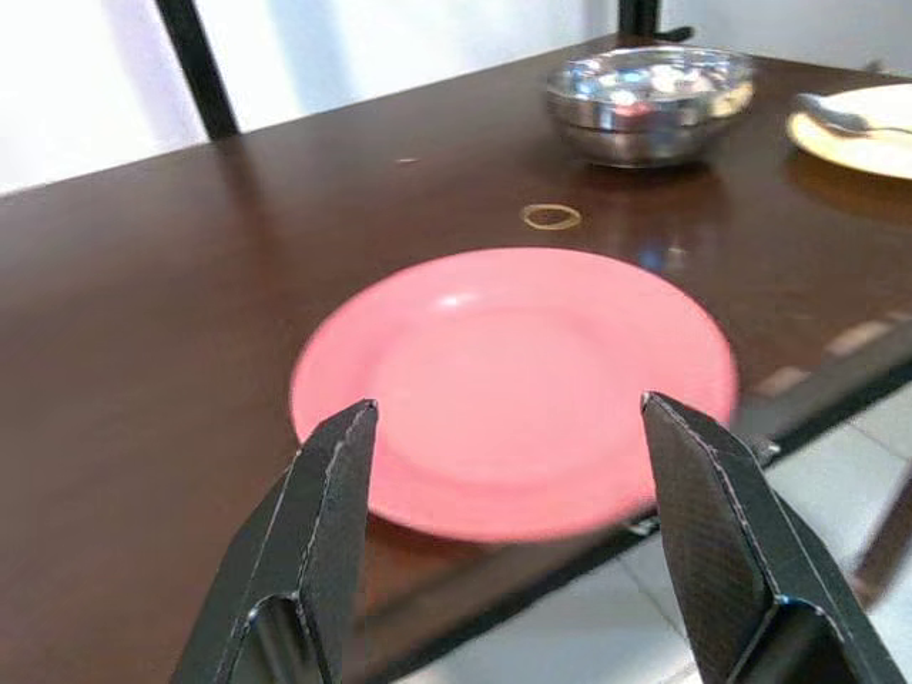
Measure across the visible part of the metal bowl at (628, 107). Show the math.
Actual size: about 14.0 cm
Edge pixels: (551, 113), (749, 100)
Apparent size = sqrt((749 - 551)^2 + (113 - 100)^2) = 198 px
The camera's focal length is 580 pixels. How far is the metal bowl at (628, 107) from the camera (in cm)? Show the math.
Depth = focal length * actual size / apparent size = 580 * 14.0 / 198 = 41.0 cm
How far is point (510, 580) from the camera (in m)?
0.203
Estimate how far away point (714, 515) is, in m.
0.079
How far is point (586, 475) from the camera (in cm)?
21.8
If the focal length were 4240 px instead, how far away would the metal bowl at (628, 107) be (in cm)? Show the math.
Depth = focal length * actual size / apparent size = 4240 * 14.0 / 198 = 299.8 cm
